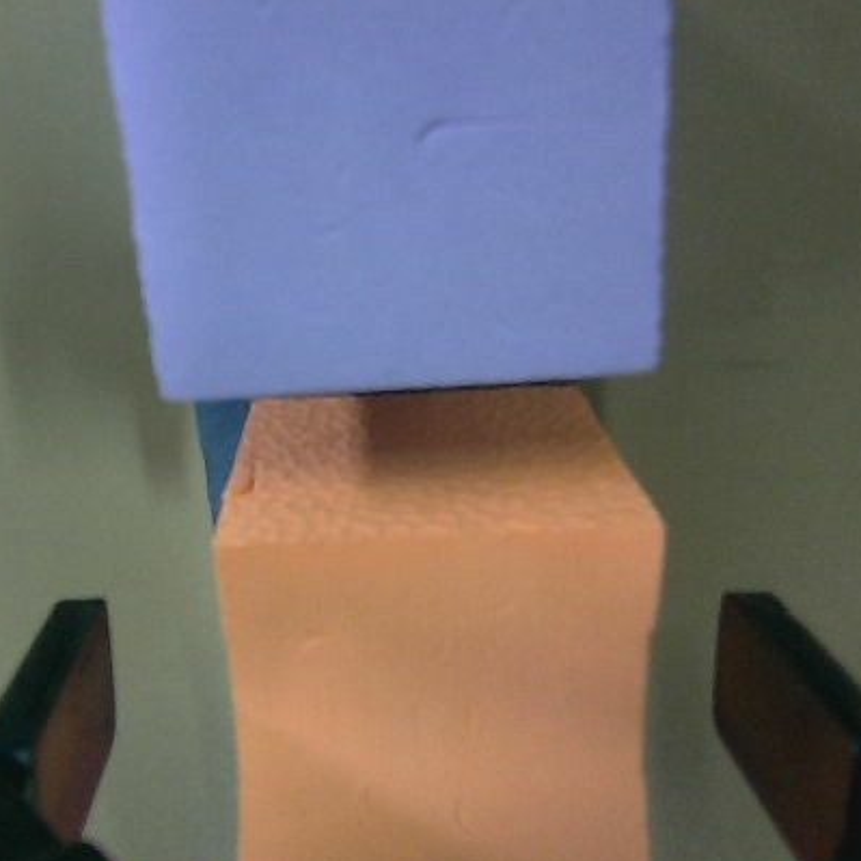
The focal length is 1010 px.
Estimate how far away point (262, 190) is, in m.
0.108
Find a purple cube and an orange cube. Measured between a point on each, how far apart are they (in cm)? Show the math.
Purple cube: at (389, 115), depth: about 10.6 cm
Orange cube: at (443, 676), depth: about 12.7 cm
Gap in the image plane: about 6.6 cm
Depth gap = 12.7 - 10.6 = 2.1 cm
Distance = sqrt(gap in the image plane^2 + depth gap^2) = sqrt(6.6^2 + 2.1^2) = 6.9 cm
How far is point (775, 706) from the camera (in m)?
0.124
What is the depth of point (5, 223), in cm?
17.7
